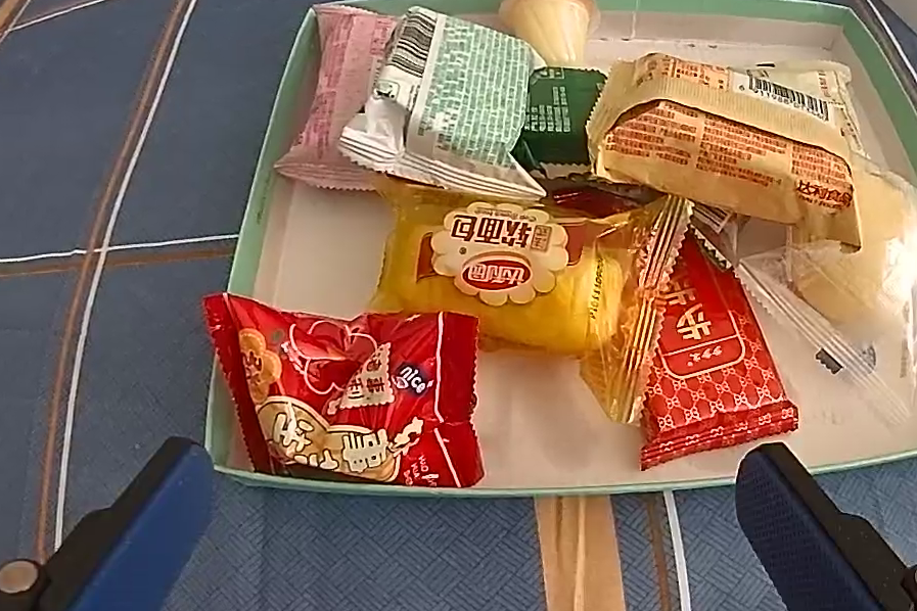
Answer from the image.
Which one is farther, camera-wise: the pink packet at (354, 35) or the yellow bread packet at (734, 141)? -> the pink packet
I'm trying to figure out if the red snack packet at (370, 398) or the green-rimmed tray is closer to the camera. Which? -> the red snack packet
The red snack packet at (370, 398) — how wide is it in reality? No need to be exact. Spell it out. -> five centimetres
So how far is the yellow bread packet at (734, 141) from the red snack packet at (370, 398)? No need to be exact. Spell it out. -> thirteen centimetres
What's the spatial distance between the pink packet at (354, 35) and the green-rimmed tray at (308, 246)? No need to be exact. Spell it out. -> ten centimetres
